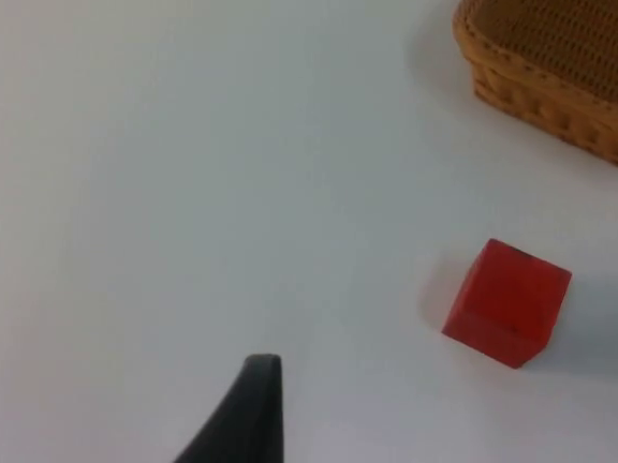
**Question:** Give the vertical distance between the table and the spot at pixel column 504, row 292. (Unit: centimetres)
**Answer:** 4.9

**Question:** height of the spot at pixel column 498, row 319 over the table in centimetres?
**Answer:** 4.8

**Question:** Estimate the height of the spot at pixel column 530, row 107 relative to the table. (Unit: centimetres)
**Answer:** 2.5

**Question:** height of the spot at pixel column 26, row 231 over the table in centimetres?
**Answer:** 0.0

